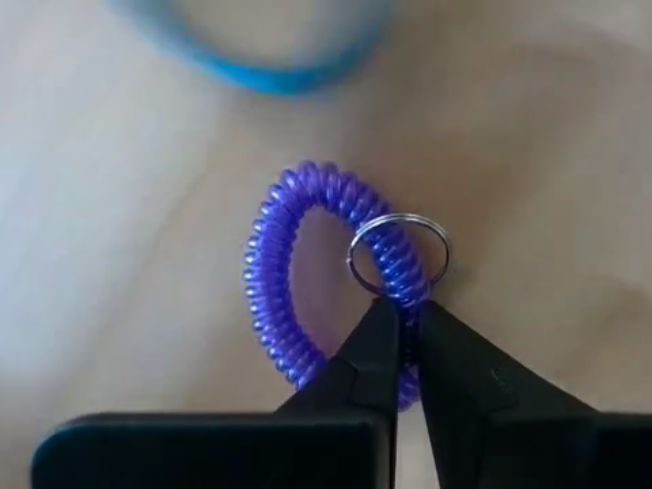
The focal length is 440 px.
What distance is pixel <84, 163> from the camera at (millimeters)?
Roughly 109 millimeters.

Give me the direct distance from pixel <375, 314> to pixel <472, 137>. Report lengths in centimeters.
Roughly 4.5 centimeters.

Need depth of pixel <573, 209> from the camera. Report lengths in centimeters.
Roughly 9.6 centimeters.

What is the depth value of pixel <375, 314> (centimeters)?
Roughly 9.4 centimeters.

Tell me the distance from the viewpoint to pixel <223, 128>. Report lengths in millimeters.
Roughly 104 millimeters.

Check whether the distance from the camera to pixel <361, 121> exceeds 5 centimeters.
Yes.

